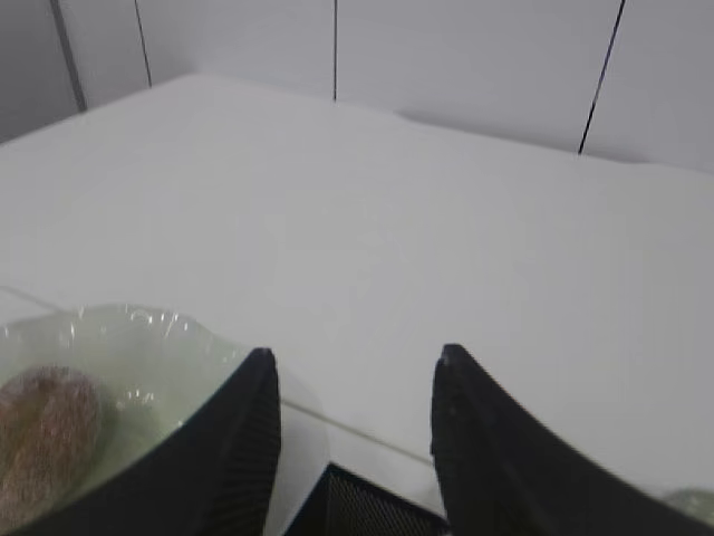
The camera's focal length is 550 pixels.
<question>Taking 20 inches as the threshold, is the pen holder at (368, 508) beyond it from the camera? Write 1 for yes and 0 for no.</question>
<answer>0</answer>
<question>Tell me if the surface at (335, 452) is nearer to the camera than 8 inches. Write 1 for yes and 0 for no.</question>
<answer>0</answer>
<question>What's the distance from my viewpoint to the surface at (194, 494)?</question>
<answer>2.6 inches</answer>
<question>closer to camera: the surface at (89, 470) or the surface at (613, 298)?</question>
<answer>the surface at (89, 470)</answer>
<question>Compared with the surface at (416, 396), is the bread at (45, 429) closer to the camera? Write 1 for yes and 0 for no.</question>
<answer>1</answer>
